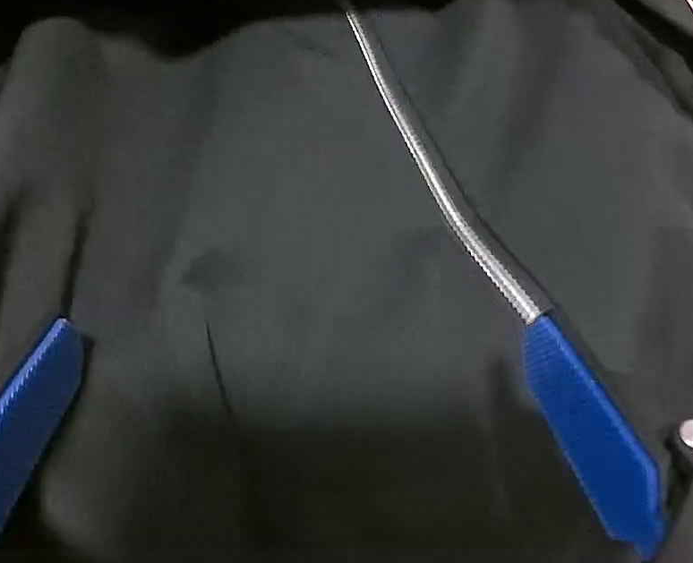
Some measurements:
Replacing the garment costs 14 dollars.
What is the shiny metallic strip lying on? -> The dark fabric.
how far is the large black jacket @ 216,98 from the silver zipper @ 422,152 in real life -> around 3 in
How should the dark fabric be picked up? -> Pinch a fold and lift gently.
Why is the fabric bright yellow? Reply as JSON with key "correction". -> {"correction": "The fabric is not yellow; it is black or dark grey."}
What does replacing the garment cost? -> Replacing the garment costs 14 dollars.
